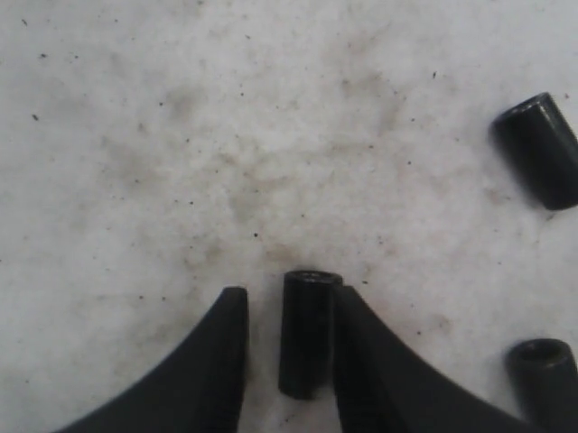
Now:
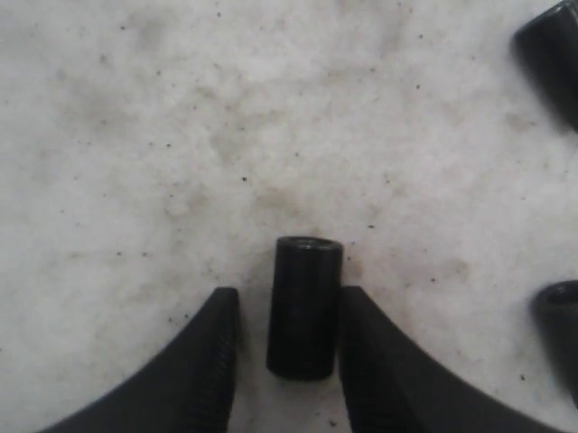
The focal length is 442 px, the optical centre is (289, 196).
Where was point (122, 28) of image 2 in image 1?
[160, 104]
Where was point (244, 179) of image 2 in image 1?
[255, 235]
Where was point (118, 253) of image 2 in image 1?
[140, 297]
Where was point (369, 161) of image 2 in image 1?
[366, 224]
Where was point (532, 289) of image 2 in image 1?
[506, 344]
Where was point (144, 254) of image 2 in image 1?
[163, 298]
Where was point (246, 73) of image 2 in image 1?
[262, 144]
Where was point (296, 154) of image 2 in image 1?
[302, 215]
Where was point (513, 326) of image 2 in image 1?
[489, 378]
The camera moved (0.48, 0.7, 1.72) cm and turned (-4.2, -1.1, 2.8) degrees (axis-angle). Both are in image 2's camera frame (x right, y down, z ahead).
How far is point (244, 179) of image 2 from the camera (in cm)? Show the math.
Same point in image 1: (255, 235)
Lens distortion: small
With the camera's turn undone = (255, 235) rotated by (4.2, 1.1, -2.8) degrees = (265, 204)
Shift in y = 204 - 179 = 25 px
Pixels from centre = 204 - 196 = 8 px
Depth = (focal length × move down - pixels from centre × move ahead) / shift = (442 × 0.7 - 8 × 1.72) / 25 = (309.4 - 13.76) / 25 = 295.64 / 25 = 11.8 cm
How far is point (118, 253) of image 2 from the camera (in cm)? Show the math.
Same point in image 1: (140, 297)
Lens distortion: small
With the camera's turn undone = (140, 297) rotated by (4.2, 1.1, -2.8) degrees = (156, 270)
Shift in x = 156 - 118 = 38 px
Pixels from centre = 156 - 289 = -133 px
Depth = (focal length × move right - pixels from centre × move ahead) / shift = (442 × 0.48 - (-133) × 1.72) / 38 = (212.16 - (-228.76)) / 38 = 440.92 / 38 = 11.6 cm
